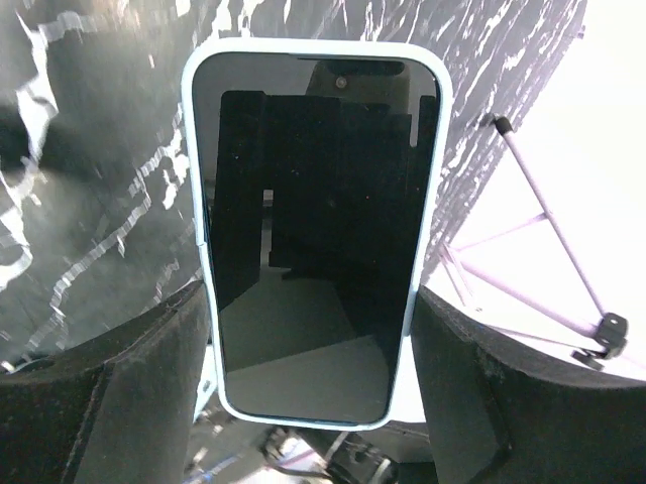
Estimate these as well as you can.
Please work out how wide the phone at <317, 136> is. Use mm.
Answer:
approx. 78 mm
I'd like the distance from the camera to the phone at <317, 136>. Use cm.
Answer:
approx. 12.0 cm
